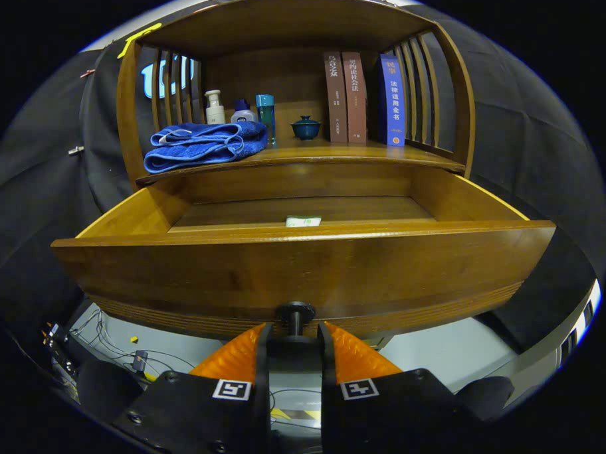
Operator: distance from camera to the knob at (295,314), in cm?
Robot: about 13.6cm
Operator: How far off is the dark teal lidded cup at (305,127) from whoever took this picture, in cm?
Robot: about 44.0cm
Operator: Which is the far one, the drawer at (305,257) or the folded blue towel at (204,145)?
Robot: the folded blue towel
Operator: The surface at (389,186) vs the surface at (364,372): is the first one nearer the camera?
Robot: nope
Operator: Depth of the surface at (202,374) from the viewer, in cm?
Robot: about 6.8cm
